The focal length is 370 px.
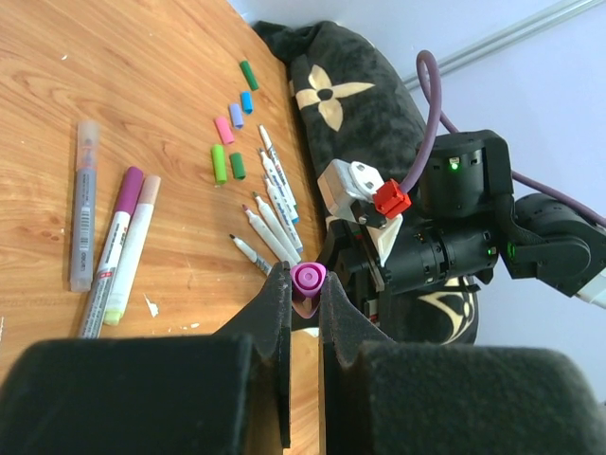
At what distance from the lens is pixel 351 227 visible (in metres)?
0.313

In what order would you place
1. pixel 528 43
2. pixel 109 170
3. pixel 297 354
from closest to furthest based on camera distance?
pixel 297 354
pixel 109 170
pixel 528 43

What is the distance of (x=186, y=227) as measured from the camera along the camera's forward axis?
32.1cm

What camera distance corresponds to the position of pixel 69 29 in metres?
0.277

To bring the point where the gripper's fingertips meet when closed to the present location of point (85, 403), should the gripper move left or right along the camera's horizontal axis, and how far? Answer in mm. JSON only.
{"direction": "left", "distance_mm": 18}

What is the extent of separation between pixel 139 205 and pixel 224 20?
0.395 metres

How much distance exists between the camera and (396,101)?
62.8 cm

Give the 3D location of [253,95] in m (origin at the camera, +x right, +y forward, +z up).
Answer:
(-0.082, 0.546, 0.200)

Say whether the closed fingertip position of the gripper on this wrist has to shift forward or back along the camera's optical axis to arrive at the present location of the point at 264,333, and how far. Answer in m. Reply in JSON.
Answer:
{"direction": "back", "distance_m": 0.067}

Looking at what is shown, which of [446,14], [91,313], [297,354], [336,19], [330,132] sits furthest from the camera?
[446,14]

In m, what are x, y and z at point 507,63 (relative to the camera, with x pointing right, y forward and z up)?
(0.455, 0.835, 0.381)

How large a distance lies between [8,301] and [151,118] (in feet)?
0.643

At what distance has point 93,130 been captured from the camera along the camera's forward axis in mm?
256

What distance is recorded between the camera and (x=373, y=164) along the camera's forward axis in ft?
1.908

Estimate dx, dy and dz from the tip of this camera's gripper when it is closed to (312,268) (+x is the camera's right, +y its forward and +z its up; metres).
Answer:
(0.002, -0.015, 0.005)

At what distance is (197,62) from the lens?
1.417 ft

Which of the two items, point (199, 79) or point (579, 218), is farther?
point (199, 79)

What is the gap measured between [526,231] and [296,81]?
0.509 metres

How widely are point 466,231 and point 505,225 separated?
0.031 metres

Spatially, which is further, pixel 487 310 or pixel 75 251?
pixel 487 310

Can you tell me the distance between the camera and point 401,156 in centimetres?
58.3

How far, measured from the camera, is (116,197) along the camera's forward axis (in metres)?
0.265

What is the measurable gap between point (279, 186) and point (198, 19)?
0.235 metres

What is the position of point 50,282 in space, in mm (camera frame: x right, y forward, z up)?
(-145, 206, -29)

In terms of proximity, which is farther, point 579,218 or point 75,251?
point 579,218

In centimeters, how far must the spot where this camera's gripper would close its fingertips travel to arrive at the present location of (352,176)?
13.3

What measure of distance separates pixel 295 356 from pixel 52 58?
29.4 centimetres
